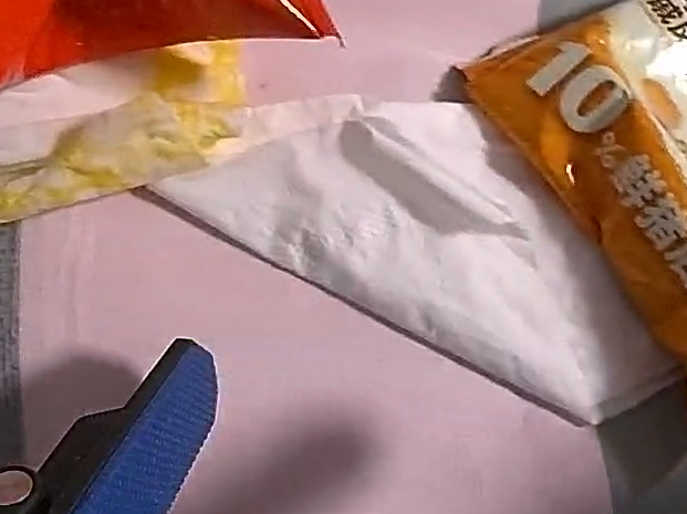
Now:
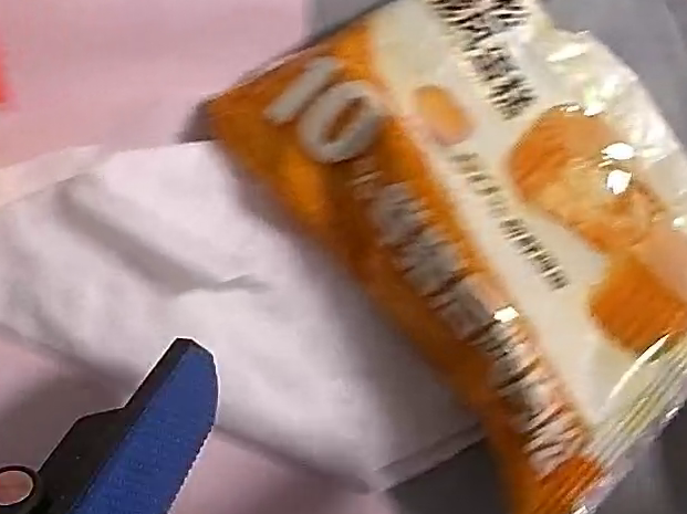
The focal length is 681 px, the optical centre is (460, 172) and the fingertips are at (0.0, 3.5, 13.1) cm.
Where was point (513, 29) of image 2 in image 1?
out of view
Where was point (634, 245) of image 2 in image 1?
out of view
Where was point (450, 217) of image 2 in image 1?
[680, 187]
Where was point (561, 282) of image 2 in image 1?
out of view
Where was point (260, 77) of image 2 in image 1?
[509, 53]
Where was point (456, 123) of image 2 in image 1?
[671, 112]
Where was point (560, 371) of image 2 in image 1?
out of view
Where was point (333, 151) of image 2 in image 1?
[585, 123]
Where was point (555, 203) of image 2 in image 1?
out of view
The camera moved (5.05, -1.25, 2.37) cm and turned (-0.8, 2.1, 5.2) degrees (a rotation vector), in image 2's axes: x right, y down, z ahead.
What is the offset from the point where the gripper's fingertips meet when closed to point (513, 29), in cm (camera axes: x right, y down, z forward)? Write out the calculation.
In image 1: out of view, so can't triangulate
Depth by eye ≈ 17.3 cm
Right of the camera = (x − centre x) × depth / focal length = (513 − 460) × 17.3 / 681 = 1.3 cm
Down from the camera = (y − centre y) × depth / focal length = (29 − 172) × 17.3 / 681 = -3.6 cm
Offset = (right, down, depth) − fingertips = (1.3, -3.6, 17.3) − (0.0, 3.5, 13.1) = (1.3, -7.1, 4.2) cm
Is that point where the fingertips would close? no
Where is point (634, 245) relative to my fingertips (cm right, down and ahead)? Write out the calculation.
In image 1: out of view, so can't triangulate
Depth by eye ≈ 16.7 cm
Right of the camera ≈ 4.4 cm
Down from the camera ≈ 1.9 cm
Offset = (right, down, depth) − fingertips = (4.4, 1.9, 16.7) − (0.0, 3.5, 13.1) = (4.4, -1.6, 3.6) cm
Is that point where the fingertips would close? no
